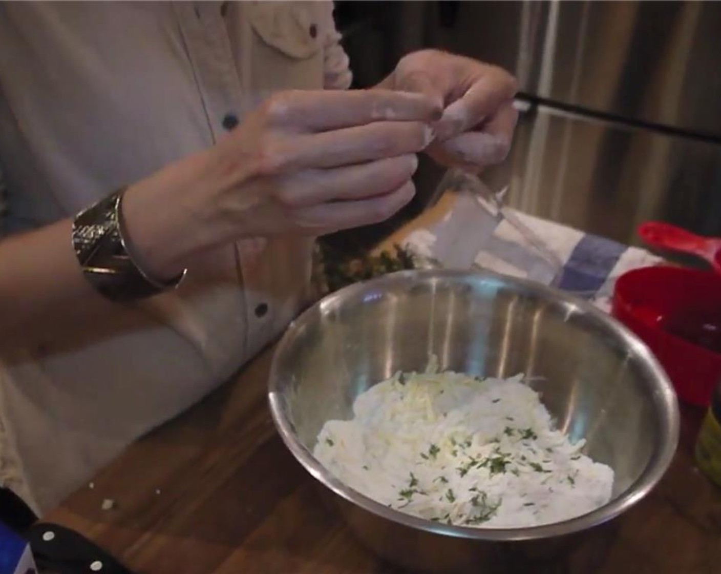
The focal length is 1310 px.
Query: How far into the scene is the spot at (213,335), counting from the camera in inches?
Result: 34.9 in.
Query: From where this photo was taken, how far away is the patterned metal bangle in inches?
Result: 29.0 in.
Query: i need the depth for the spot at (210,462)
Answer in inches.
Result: 32.3 in.
